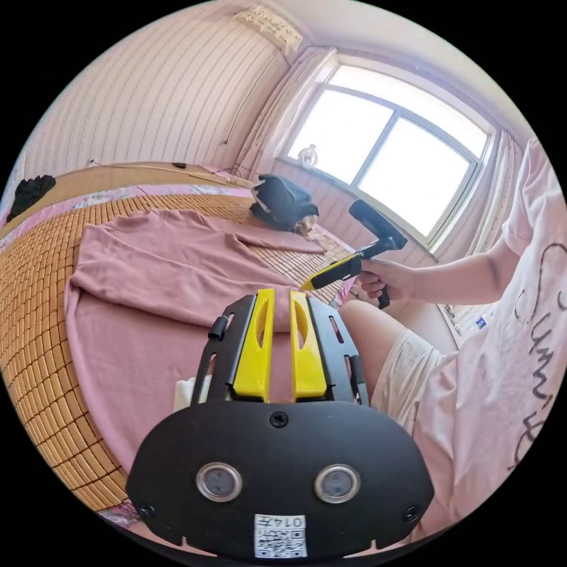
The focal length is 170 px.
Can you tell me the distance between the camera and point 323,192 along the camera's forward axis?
5.834 feet

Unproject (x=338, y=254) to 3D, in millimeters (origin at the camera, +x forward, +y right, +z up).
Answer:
(1023, 343, 225)

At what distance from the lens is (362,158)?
148.2 centimetres

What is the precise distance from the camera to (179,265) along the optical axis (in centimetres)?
39.3

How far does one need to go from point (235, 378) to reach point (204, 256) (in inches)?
18.92

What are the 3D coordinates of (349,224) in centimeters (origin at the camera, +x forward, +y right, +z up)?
(179.9, 76.6, 77.1)

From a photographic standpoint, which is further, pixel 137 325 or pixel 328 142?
pixel 328 142

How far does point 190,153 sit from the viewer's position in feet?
4.50

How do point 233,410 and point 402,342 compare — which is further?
point 402,342

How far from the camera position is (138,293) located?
0.28 metres

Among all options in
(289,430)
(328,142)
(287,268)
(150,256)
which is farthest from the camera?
(328,142)

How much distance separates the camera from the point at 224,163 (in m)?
1.82

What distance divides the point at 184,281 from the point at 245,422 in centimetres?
40.3

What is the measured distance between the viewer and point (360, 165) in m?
1.53

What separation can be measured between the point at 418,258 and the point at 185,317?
7.296 feet

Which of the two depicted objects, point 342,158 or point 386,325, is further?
point 342,158

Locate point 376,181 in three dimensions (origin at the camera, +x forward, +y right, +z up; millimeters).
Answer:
(1546, 1077, 1276)

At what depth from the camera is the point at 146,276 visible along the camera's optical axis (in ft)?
1.06

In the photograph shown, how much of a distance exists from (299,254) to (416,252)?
1.69m

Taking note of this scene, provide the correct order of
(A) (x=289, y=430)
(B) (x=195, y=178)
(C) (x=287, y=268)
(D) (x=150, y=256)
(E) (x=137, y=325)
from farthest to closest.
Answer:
(B) (x=195, y=178) → (C) (x=287, y=268) → (D) (x=150, y=256) → (E) (x=137, y=325) → (A) (x=289, y=430)

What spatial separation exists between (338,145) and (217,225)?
78.71 inches

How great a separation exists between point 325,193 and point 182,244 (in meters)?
1.84

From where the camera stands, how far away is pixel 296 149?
5.847ft
